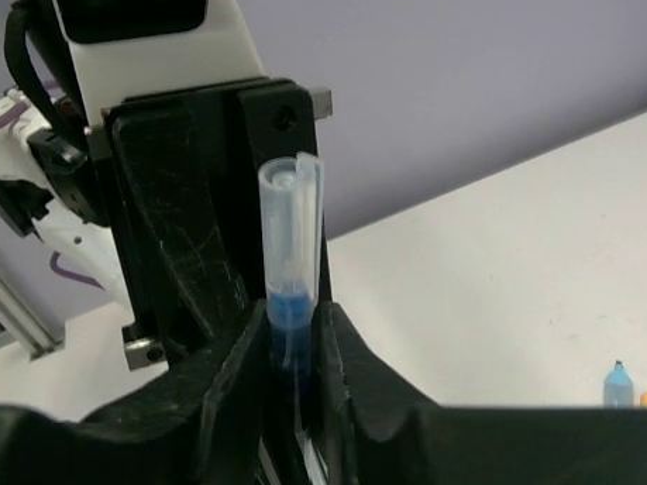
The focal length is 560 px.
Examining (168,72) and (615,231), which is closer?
(168,72)

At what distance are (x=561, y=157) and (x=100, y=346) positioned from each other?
2.247 ft

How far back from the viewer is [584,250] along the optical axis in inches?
25.57

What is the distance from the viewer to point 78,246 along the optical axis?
0.476 m

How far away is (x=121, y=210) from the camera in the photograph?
0.171 metres

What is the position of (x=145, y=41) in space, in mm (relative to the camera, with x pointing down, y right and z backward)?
(-61, -54, -166)

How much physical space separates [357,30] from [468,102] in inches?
8.10

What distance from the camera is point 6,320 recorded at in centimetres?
69.8

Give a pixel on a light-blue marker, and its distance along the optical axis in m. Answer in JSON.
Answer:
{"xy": [616, 382], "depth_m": 0.504}

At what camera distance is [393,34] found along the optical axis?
681 millimetres

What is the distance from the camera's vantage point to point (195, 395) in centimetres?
9.0

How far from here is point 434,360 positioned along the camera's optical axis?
58.3 cm

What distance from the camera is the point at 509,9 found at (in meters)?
0.716

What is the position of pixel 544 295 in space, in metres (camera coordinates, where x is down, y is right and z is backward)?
(0.058, 0.244, -0.614)

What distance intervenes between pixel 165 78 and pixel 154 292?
0.068 metres

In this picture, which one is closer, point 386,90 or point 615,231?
point 615,231

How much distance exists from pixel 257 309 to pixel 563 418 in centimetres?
10.8

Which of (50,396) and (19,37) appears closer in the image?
(19,37)
